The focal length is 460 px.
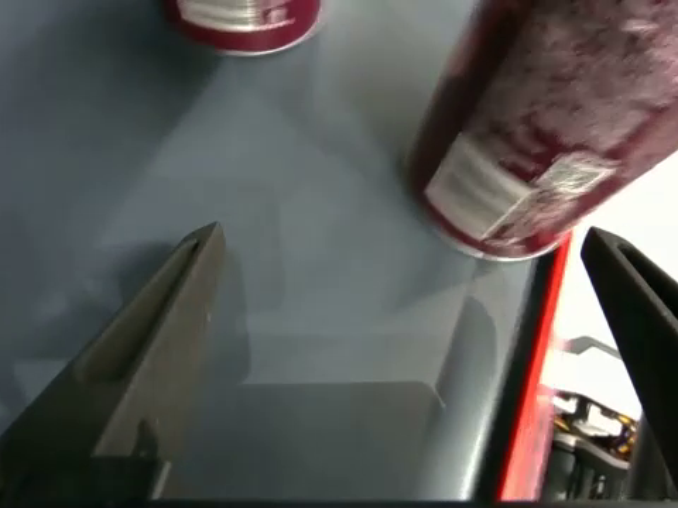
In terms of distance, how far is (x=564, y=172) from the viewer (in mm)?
112

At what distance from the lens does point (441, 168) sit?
14.4 centimetres

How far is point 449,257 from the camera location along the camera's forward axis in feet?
0.510

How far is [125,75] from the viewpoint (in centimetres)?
17.3

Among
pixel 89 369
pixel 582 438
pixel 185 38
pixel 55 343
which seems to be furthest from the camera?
pixel 582 438

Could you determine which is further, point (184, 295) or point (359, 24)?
point (359, 24)

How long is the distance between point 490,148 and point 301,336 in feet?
0.253

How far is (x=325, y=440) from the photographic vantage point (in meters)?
0.131

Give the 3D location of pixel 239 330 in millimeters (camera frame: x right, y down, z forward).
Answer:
(-30, 23, 141)

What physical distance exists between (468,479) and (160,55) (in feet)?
0.587

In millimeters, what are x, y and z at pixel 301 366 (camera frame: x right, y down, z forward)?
(-11, 34, 139)

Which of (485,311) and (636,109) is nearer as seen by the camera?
(636,109)

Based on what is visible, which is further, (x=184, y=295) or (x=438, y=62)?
(x=438, y=62)

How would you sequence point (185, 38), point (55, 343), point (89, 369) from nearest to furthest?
1. point (89, 369)
2. point (55, 343)
3. point (185, 38)

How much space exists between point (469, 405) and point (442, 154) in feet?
0.253

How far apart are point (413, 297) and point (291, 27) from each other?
0.351 feet

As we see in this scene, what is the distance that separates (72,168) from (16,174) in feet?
0.054

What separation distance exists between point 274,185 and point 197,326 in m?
0.067

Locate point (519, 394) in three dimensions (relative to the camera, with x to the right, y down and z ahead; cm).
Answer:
(5.7, 4.5, 14.3)

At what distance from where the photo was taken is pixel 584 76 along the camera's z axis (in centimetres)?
8.9

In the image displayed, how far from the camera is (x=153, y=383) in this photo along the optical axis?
86 millimetres

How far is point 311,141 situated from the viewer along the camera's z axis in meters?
0.169

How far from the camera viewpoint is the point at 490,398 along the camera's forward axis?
140mm
